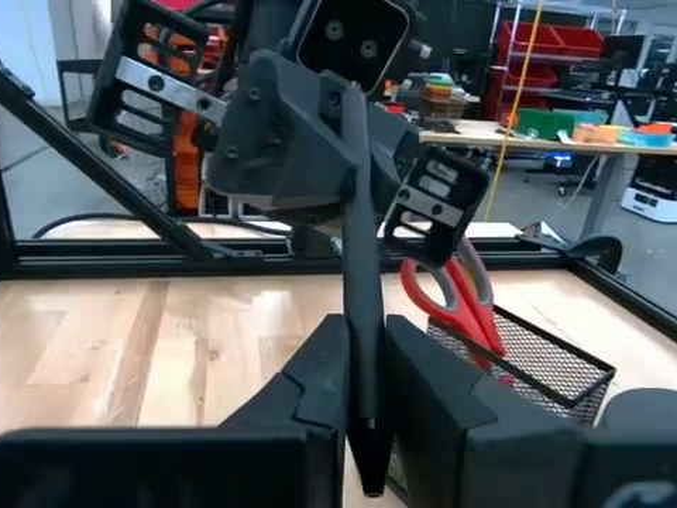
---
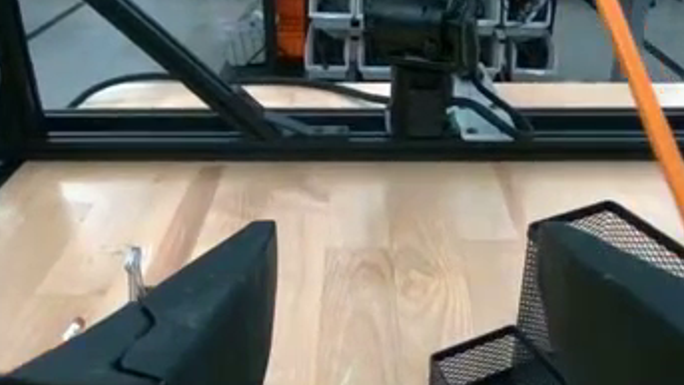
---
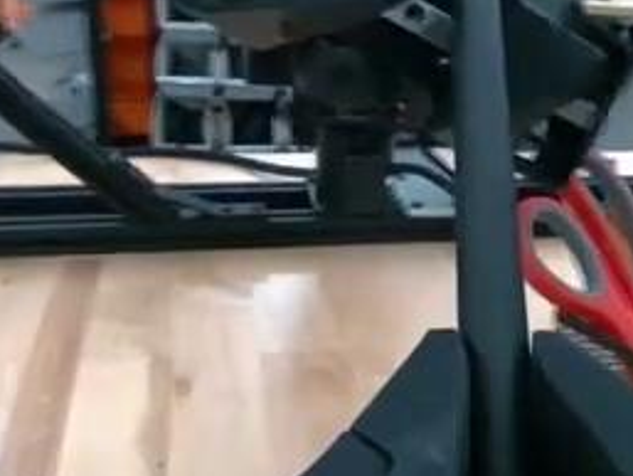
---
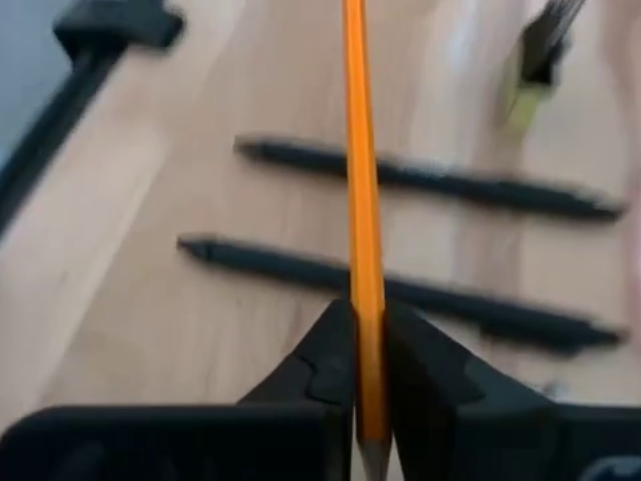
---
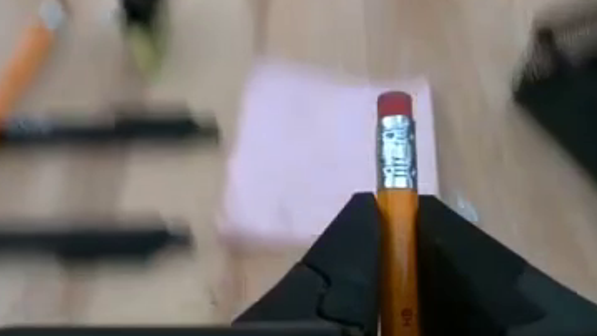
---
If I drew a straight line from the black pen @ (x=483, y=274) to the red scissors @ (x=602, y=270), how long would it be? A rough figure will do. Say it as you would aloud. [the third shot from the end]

Twenty-one centimetres.

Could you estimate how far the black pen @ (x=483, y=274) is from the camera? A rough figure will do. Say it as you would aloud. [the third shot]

Eleven centimetres.

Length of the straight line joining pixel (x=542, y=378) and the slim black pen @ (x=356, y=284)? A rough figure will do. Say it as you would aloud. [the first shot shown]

Twenty-five centimetres.

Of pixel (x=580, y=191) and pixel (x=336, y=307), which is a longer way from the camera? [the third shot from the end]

Pixel (x=336, y=307).

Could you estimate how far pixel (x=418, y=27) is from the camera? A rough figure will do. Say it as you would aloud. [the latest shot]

Twenty-five centimetres.

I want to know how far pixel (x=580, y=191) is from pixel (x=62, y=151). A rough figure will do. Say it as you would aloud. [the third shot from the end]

Thirty-four centimetres.

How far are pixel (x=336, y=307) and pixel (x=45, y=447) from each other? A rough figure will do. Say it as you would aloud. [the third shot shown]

Eighteen centimetres.

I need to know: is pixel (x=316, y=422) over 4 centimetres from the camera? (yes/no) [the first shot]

Yes.

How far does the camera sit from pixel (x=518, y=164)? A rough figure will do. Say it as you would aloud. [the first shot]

Four hundred forty-one centimetres.

